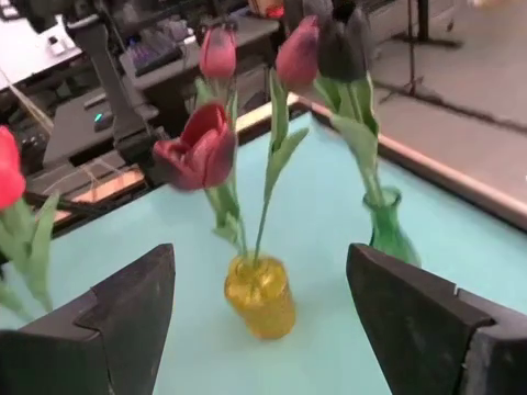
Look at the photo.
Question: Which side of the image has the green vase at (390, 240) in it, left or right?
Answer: right

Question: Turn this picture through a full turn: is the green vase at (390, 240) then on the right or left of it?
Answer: right

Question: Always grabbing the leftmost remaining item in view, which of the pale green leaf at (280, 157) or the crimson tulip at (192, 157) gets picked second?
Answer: the pale green leaf

